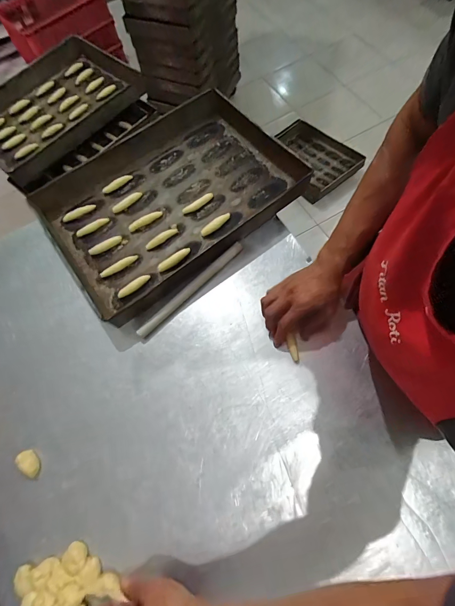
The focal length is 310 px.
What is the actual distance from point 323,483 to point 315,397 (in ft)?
0.430

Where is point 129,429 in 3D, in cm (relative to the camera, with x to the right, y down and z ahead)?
(-17.0, 22.1, 53.8)

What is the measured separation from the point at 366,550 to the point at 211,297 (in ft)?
1.542

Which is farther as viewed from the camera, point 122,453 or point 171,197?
point 171,197

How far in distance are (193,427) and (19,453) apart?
0.296m

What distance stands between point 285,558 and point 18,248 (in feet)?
2.502

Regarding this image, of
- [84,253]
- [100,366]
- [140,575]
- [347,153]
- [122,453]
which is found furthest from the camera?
[347,153]

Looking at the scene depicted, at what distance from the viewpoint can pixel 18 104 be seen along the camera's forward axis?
38.38 inches

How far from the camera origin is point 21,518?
19.88 inches

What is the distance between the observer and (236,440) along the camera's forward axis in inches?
20.26

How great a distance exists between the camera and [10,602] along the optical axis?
46.1cm

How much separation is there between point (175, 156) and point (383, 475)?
30.84 inches

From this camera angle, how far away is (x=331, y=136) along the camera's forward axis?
1873mm

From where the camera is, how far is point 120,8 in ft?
4.563

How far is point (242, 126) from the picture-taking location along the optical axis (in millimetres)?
737

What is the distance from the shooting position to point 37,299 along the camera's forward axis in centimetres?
65.5

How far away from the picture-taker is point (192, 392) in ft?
1.801

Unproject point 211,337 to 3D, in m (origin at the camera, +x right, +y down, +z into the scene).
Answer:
(-0.031, 0.066, 0.586)

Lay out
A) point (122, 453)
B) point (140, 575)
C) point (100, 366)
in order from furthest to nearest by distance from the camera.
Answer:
point (100, 366), point (122, 453), point (140, 575)

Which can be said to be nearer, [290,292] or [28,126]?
[290,292]

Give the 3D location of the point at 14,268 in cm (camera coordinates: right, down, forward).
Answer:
(-46.3, -7.4, 68.0)

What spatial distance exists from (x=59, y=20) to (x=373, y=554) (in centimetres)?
302.5
